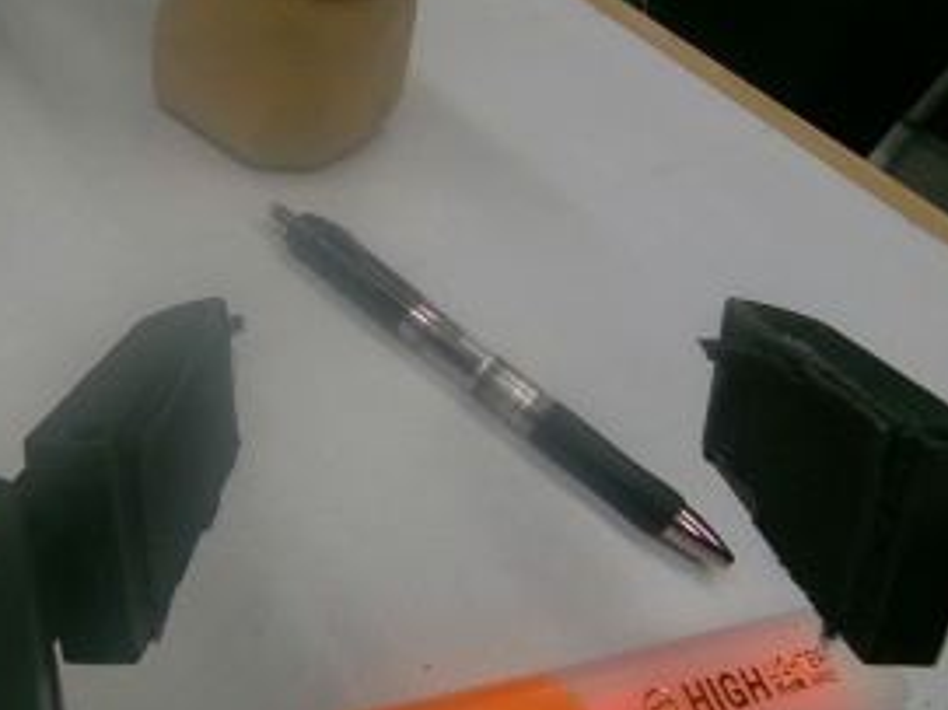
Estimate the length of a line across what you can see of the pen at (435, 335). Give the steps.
Real size ≈ 14.8 cm
Opposite edges: (272, 206), (725, 564)
Apparent size = √((725 - 272)² + (564 - 206)²) = 577 px
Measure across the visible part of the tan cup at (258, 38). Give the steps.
Real size ≈ 7.7 cm
Opposite edges: (155, 38), (411, 38)
Apparent size = 411 - 155 = 256 px
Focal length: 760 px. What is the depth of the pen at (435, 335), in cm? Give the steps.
Depth = focal length × real size / apparent size = 760 × 14.8 / 577 = 19.5 cm
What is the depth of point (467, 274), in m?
0.232
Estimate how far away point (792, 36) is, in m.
1.570
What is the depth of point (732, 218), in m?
0.308
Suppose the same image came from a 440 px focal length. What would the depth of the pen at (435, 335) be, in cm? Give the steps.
Depth = focal length × real size / apparent size = 440 × 14.8 / 577 = 11.3 cm
